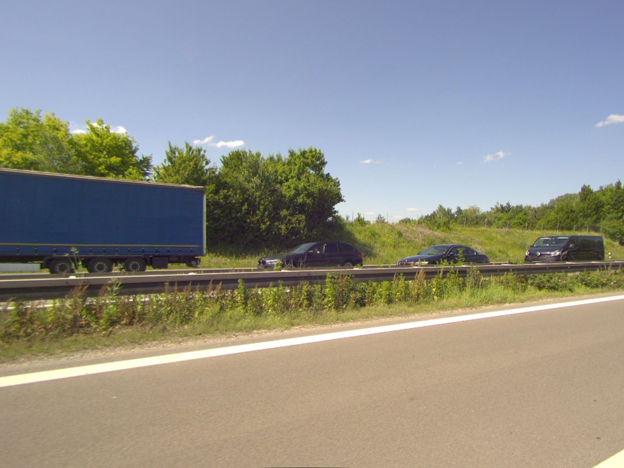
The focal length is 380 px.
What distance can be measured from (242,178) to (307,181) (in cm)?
568

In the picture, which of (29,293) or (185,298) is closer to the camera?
(29,293)

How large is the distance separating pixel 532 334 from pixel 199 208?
15.0 m

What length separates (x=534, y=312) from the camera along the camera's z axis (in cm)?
778

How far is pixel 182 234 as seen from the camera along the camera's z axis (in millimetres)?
17441

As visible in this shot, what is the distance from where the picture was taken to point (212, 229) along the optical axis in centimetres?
1822

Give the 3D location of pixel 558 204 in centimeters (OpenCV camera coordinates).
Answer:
(4991, -576, 7854)

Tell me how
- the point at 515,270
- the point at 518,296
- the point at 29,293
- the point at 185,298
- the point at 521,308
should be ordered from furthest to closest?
the point at 515,270 > the point at 518,296 > the point at 521,308 > the point at 185,298 > the point at 29,293

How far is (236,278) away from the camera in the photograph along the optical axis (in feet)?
23.0

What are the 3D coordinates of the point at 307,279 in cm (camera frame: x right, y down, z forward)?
(-8, 90, 789)

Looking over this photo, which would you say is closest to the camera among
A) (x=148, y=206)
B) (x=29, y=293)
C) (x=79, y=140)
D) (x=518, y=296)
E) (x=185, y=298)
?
(x=29, y=293)

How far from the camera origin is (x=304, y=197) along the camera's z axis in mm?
33716

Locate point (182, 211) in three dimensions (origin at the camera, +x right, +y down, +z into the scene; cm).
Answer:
(-592, -96, 1750)

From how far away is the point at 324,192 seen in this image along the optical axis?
3437cm

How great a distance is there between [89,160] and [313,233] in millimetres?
19342

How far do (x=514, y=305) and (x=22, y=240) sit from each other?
1649cm

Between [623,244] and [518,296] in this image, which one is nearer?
[518,296]

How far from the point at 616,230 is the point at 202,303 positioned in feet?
271

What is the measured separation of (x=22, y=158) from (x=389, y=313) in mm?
30682

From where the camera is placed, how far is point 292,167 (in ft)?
130

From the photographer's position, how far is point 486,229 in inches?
2042

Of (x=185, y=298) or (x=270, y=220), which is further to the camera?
(x=270, y=220)

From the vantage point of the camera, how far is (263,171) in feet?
111
